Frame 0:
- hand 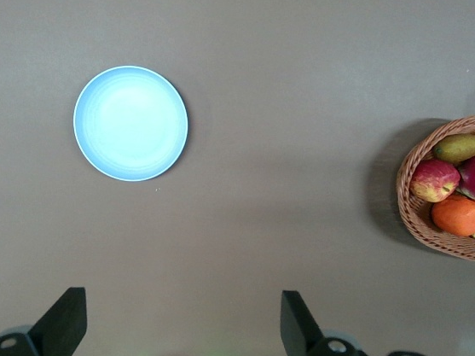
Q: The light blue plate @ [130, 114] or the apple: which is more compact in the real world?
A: apple
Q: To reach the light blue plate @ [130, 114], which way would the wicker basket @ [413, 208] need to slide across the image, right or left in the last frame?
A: left
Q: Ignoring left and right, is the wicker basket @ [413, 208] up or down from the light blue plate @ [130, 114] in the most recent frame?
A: down
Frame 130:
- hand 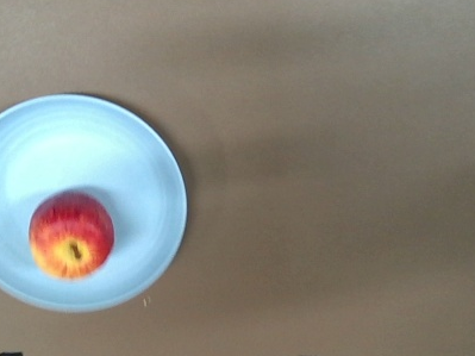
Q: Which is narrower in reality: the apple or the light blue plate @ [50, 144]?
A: apple
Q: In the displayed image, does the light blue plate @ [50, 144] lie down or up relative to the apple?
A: up
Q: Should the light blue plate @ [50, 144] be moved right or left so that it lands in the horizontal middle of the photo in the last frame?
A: right
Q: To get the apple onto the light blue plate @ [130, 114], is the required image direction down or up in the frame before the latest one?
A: up
